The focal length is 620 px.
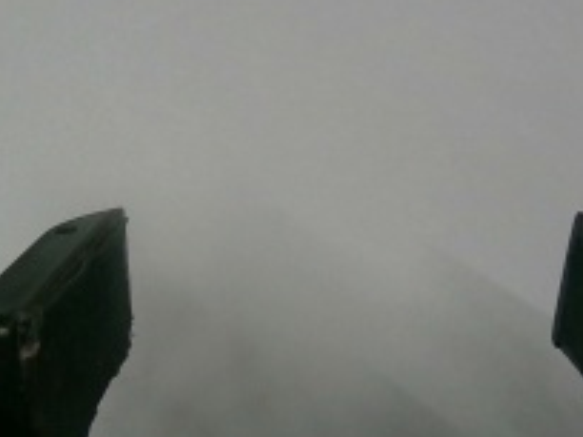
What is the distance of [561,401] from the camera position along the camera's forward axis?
13.9 centimetres

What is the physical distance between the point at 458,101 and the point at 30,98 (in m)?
0.133

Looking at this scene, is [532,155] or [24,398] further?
[532,155]

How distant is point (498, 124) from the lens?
196 mm

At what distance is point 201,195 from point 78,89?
5.7cm

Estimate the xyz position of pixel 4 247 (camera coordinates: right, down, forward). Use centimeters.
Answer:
(-7.1, 0.7, 15.2)

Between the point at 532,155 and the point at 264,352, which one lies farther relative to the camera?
the point at 532,155

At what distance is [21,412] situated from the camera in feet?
0.218

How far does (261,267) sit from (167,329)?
0.028 metres

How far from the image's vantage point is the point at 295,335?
14.1 cm

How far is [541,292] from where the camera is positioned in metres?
0.159

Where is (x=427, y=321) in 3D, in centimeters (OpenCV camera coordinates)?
(3.2, 2.4, 14.7)

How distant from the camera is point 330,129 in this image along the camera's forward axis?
0.615ft

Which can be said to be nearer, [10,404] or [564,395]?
[10,404]

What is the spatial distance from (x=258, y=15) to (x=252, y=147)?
0.221ft

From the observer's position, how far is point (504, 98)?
0.204m

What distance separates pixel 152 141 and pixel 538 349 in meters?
0.116

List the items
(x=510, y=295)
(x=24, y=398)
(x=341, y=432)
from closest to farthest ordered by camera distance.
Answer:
(x=24, y=398) < (x=341, y=432) < (x=510, y=295)

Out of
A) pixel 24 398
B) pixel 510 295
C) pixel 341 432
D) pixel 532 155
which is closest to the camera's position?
pixel 24 398

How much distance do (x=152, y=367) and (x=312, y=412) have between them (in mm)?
36

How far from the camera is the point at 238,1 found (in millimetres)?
227

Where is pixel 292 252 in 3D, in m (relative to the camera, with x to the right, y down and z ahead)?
(0.000, 0.009, 0.156)

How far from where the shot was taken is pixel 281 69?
203 millimetres
